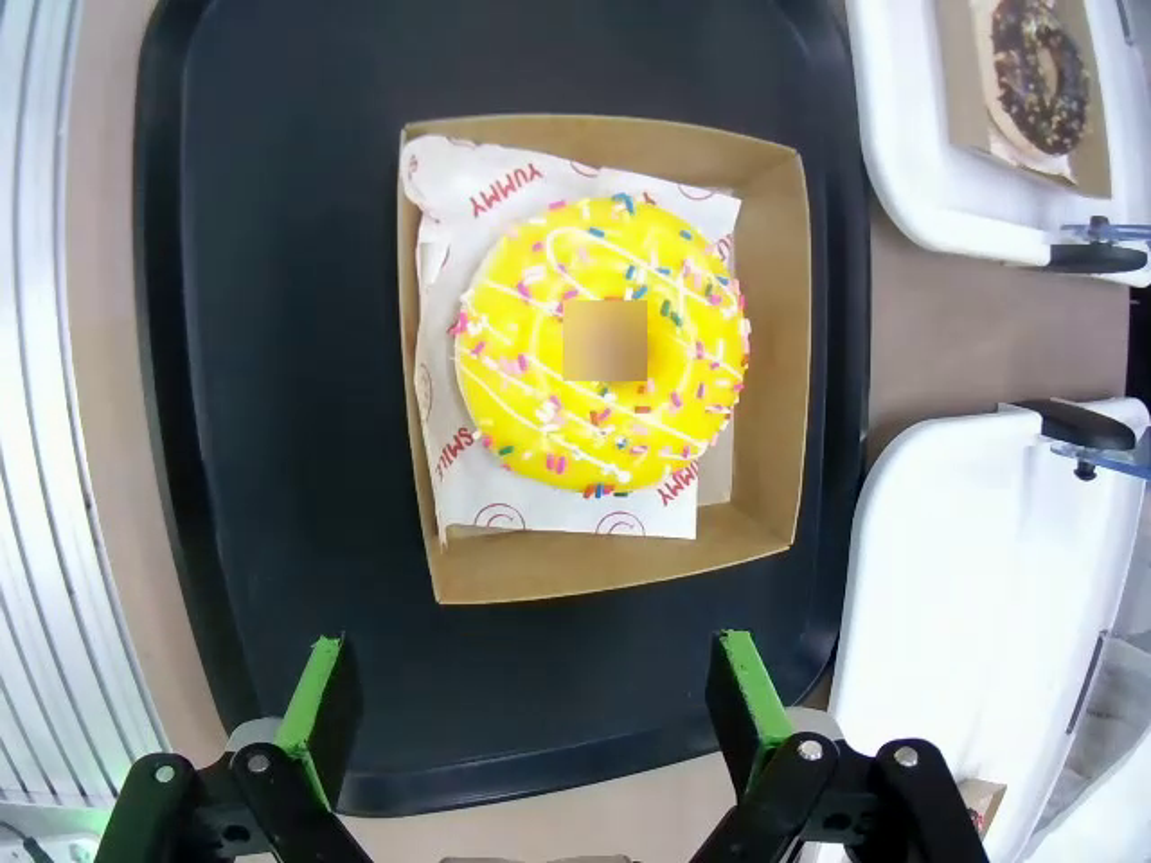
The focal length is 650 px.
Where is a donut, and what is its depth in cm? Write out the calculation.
Location: (594, 439)
Endpoints: (548, 482), (654, 206)
Size in the image = sqrt((654 - 548)**2 + (482 - 206)**2) = 296 px
Physical size ~ 8.9 cm
Distance from the camera = focal length * physical size / size in the image = 650 * 8.9 / 296 = 19.5 cm
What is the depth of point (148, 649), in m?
0.202
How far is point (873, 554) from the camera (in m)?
0.260
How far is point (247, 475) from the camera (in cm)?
20.3
